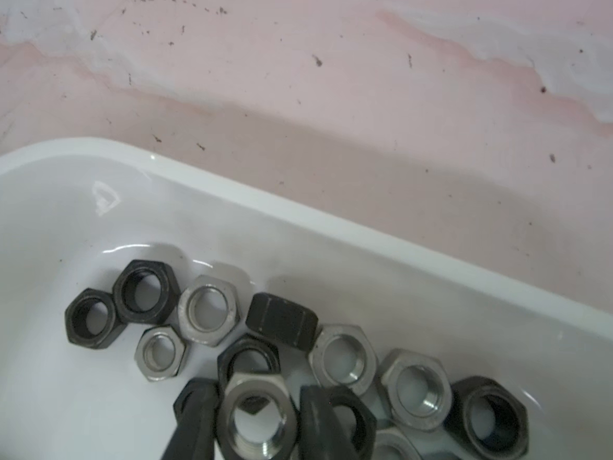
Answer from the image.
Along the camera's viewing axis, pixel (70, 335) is 126 mm out.
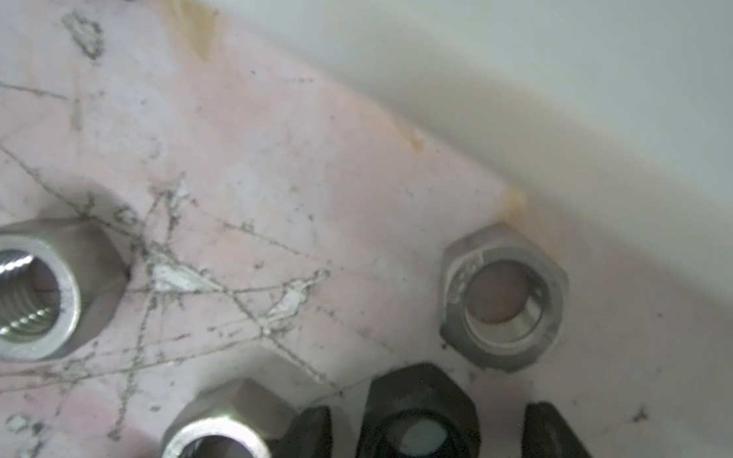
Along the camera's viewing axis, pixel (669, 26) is 80 mm out.
